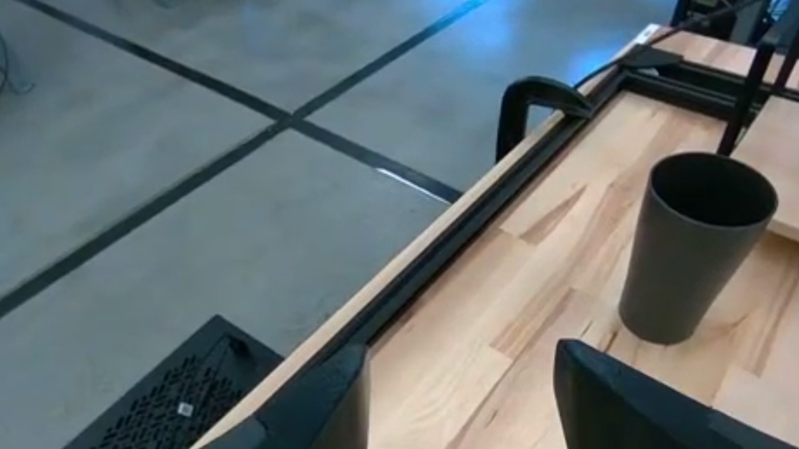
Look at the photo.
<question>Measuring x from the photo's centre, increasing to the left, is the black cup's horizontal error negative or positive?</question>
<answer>negative</answer>
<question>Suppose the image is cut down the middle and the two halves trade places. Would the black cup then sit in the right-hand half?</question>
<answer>no</answer>
